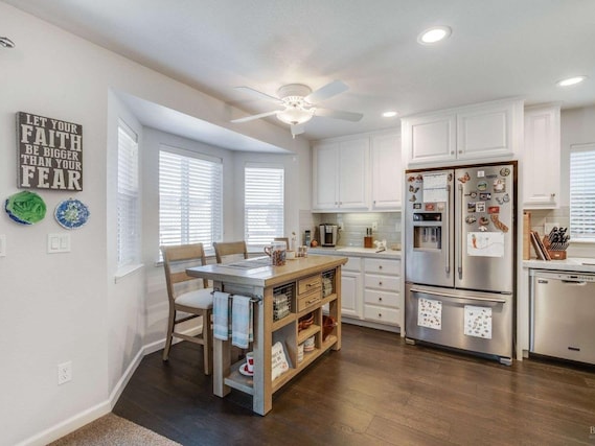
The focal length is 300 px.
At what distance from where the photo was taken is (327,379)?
2.53m

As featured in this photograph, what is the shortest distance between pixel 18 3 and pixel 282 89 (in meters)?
1.68

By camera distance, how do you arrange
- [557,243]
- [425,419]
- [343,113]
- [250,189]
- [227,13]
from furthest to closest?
[250,189] → [557,243] → [343,113] → [425,419] → [227,13]

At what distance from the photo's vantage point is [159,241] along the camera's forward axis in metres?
3.15

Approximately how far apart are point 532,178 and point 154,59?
3614 mm

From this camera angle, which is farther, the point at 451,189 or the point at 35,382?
the point at 451,189

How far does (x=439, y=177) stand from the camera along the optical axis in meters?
3.18

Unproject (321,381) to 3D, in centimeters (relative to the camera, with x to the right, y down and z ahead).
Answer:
(19, 130, 250)

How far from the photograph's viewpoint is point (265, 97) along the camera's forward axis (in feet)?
7.35

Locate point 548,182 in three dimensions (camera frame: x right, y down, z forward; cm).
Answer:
(249, -41, 306)

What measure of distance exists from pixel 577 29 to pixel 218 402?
134 inches

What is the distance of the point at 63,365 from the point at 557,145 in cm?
448

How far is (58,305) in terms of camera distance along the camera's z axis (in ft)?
6.02

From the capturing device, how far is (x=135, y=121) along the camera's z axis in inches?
107

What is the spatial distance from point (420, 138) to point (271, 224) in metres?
2.14

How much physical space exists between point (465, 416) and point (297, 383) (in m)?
1.20

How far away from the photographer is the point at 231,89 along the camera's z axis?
268 cm

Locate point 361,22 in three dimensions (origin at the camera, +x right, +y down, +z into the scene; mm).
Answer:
(372, -1177, 1787)

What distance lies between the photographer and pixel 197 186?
3596 millimetres

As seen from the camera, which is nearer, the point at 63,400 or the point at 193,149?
the point at 63,400

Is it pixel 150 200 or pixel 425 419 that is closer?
pixel 425 419

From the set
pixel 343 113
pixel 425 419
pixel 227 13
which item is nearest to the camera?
pixel 227 13

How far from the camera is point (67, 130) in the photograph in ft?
6.03
